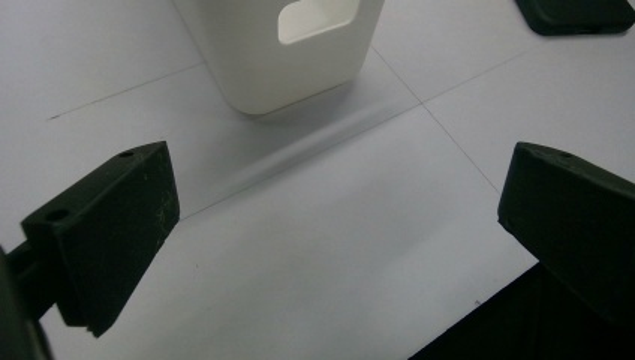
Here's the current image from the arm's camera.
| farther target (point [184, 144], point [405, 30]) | point [405, 30] |
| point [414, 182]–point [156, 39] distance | 190 mm |
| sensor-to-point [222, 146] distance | 183 mm |
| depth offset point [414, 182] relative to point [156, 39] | -35 mm |
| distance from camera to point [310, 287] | 152 mm |
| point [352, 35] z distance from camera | 163 mm |
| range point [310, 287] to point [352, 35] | 125 mm |
